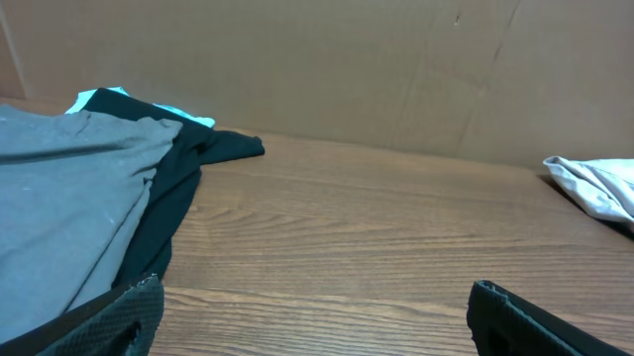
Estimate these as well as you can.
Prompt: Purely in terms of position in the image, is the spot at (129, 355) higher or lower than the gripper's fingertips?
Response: lower

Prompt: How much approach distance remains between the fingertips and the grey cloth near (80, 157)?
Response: 26.8 centimeters

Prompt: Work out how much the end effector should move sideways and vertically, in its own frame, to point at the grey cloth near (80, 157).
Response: left by 27.4 centimeters, then down by 6.7 centimeters

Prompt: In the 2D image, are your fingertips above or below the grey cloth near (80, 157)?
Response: below

